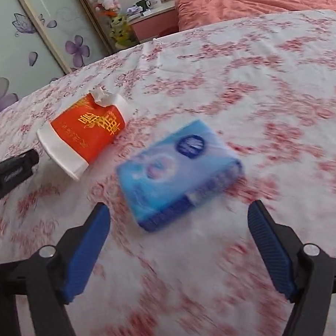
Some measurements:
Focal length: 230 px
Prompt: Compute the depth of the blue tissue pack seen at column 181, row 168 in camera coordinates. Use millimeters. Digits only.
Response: 141

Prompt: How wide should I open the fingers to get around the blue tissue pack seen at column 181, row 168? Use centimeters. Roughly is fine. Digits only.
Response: 7

